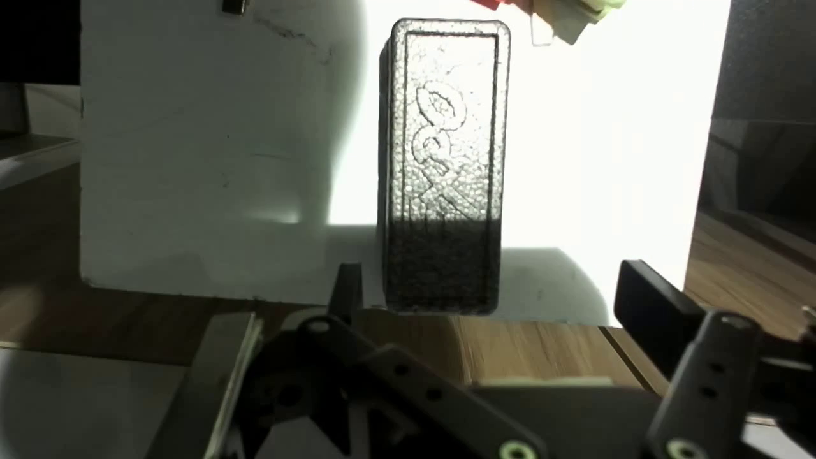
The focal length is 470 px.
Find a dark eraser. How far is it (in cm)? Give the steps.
Position in the image: (449, 55)
Endpoints: (385, 164), (503, 168)
Size in the image = √((503 - 385)² + (168 - 164)²) = 118 px
Actual size ≈ 4.8 cm
Depth = focal length × actual size / size in the image = 470 × 4.8 / 118 = 19.1 cm
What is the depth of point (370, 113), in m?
0.22
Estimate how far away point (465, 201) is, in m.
0.19
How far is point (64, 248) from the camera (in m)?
0.60
